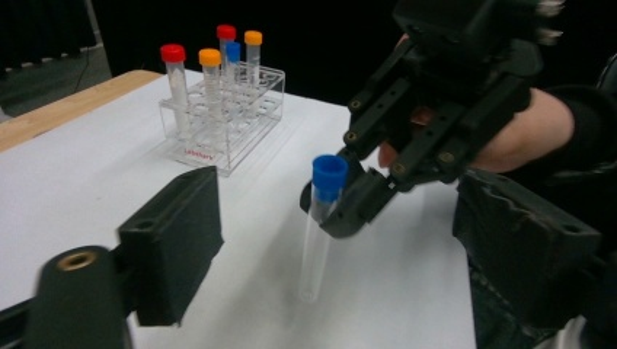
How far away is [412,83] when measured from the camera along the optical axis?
0.181 meters

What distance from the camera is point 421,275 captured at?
27.7cm

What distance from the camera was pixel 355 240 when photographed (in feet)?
0.989

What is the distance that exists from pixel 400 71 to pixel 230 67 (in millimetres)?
263

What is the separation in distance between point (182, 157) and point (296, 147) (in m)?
0.141

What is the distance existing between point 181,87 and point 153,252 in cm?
29.1

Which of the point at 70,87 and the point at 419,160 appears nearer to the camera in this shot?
the point at 419,160

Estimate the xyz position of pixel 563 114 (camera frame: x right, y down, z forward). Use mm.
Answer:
(171, -40, 208)

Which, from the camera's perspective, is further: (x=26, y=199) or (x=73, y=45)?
(x=73, y=45)

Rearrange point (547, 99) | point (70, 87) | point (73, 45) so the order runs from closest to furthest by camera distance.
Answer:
point (547, 99) → point (70, 87) → point (73, 45)

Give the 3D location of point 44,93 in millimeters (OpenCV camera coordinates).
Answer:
(-1392, -427, 1656)

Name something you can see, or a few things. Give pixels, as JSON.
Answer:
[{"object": "clear blue-capped tube", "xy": [320, 218]}]

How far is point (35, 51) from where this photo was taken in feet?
6.096

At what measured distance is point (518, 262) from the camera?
70 mm

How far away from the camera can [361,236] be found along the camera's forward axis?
307mm

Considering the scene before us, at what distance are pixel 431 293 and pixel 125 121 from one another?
1.376 ft

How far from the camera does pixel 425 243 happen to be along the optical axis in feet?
1.010

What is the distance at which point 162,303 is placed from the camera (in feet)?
0.236
